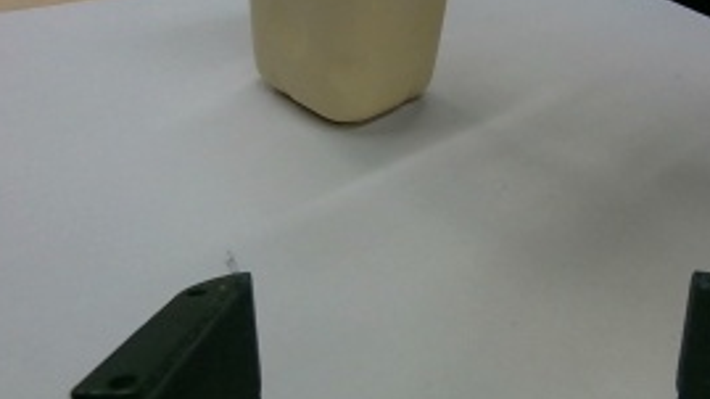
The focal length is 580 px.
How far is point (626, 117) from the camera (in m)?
0.370
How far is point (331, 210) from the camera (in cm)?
26.2
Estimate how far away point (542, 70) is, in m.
0.403
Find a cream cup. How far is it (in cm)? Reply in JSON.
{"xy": [347, 17], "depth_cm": 26.2}
